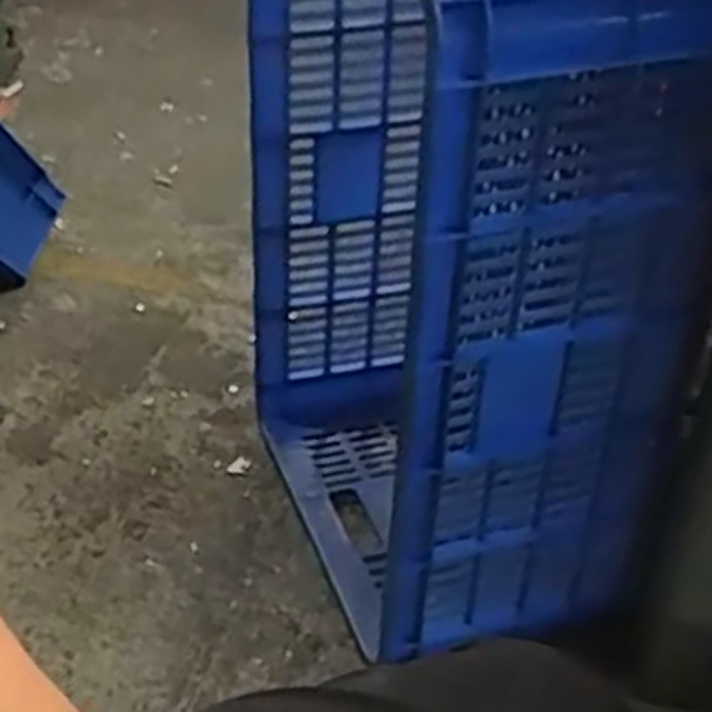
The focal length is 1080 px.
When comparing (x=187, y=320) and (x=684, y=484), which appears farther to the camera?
(x=187, y=320)

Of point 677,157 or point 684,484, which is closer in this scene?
point 677,157

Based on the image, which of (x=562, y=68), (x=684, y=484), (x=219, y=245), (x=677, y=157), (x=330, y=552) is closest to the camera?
(x=562, y=68)

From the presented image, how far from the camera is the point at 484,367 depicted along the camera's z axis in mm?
800

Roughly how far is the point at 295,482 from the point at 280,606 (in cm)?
19.2

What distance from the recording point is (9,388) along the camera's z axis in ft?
4.31

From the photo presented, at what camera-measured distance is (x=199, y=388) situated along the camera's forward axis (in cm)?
134.9

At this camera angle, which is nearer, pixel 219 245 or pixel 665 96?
pixel 665 96

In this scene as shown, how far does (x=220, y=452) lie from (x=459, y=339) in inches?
21.42

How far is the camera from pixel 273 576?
1.09m

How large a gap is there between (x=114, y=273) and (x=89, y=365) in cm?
26.8

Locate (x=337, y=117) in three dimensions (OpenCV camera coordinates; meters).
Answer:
(-0.021, -0.237, 1.111)

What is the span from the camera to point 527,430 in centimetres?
85.0

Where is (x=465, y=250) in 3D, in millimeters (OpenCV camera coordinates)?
(68, -66, 710)

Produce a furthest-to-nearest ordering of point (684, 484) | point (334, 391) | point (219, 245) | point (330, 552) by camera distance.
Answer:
1. point (219, 245)
2. point (334, 391)
3. point (330, 552)
4. point (684, 484)

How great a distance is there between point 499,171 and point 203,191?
1213 millimetres

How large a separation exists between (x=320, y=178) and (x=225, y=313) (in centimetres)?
42.2

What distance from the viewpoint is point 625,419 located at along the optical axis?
896 millimetres

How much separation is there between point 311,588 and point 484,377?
36.7cm

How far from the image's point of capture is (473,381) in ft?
2.65

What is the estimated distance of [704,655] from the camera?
3.036 ft

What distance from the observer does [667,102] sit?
72.4 centimetres

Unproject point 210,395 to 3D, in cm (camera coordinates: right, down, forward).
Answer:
(-18.2, 4.9, 133.6)
